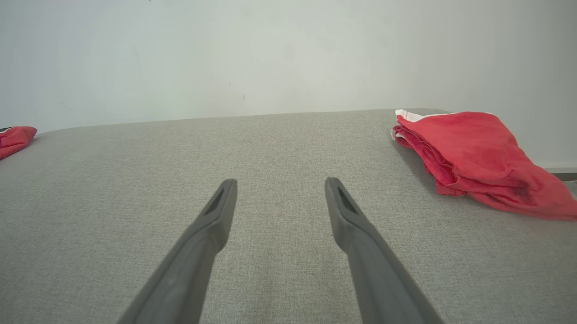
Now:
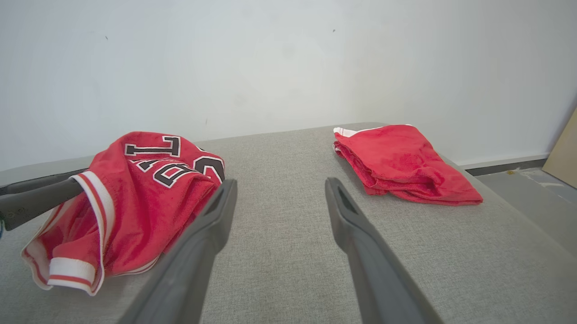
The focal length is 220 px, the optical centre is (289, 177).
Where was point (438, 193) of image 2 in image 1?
[533, 202]
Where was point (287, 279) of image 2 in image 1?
[338, 288]
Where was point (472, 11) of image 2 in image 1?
out of view
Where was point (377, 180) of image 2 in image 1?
[459, 177]
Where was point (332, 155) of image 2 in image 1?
[389, 142]
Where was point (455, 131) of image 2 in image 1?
[523, 129]
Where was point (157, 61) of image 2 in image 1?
[199, 27]
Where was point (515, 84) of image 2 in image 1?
out of view
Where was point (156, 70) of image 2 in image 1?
[197, 37]
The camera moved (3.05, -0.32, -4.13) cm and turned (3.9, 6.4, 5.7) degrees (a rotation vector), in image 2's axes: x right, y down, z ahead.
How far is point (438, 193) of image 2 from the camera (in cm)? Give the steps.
In image 1: (533, 202)
Lens distortion: too large to triangulate
Depth ~ 26.6 cm
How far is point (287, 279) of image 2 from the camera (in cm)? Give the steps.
In image 1: (338, 288)
Lens distortion: small
With the camera's turn undone = (338, 288) rotated by (-3.9, -6.4, -5.7) degrees = (326, 300)
Disparity in x = 326 - 287 = 39 px
Pixels from centre = 326 - 289 = 37 px
Depth = (focal length * move right - pixels from centre * move ahead) / disparity = (220 * 3.05 - 37 * (-4.13)) / 39 = (671 - (-152.81)) / 39 = 823.81 / 39 = 21.1 cm
